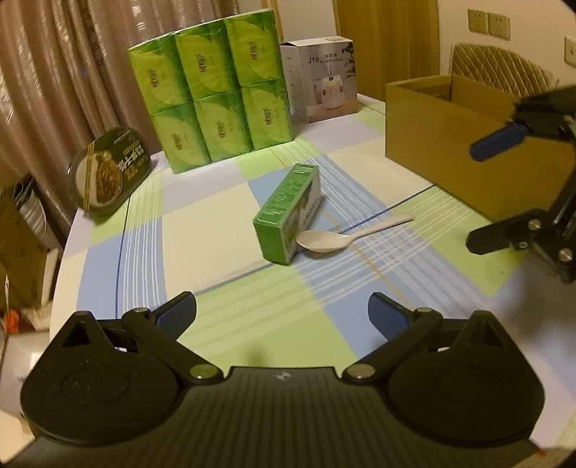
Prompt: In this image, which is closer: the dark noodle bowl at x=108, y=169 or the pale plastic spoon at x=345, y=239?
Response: the pale plastic spoon

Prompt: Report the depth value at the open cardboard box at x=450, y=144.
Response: 0.284 m

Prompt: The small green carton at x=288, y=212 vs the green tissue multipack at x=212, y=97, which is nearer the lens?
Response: the small green carton

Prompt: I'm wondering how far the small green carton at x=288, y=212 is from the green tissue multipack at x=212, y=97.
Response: 0.280 m

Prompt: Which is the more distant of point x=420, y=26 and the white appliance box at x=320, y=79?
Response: point x=420, y=26

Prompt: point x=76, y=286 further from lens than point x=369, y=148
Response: no

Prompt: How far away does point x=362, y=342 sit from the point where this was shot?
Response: 0.207 m

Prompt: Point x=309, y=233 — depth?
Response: 0.293 m

